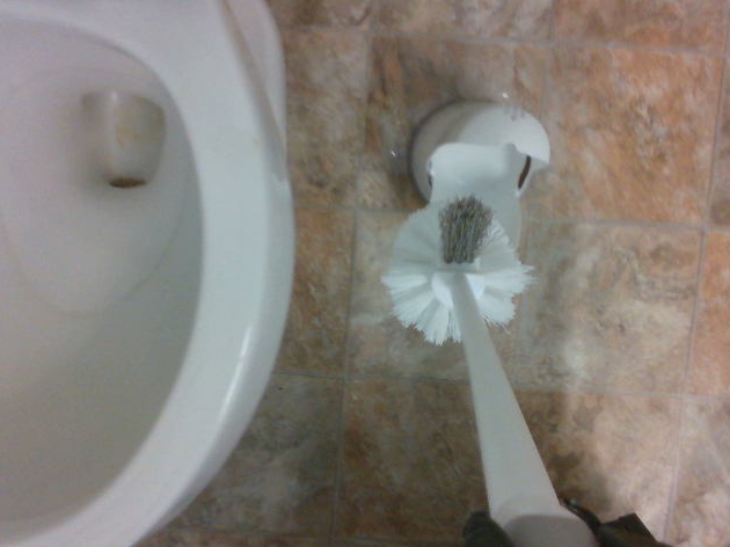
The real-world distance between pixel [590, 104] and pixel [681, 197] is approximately 150 mm.
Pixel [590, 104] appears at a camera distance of 803 mm.
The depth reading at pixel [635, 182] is 810 mm.
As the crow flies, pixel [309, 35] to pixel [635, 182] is 407 mm.
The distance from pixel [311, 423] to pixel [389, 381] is 105 mm.
